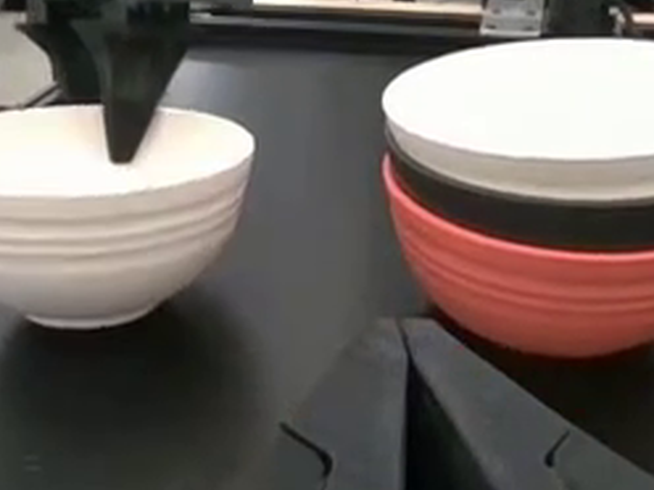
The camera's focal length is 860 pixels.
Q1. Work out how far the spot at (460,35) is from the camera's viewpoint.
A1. 75.5 centimetres

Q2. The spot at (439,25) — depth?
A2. 79.2 centimetres

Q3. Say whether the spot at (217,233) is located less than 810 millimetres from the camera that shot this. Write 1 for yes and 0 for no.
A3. 1

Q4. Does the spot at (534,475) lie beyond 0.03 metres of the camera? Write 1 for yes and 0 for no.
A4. 1

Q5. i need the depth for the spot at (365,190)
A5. 51.3 centimetres

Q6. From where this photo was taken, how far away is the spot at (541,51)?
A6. 39.9 centimetres

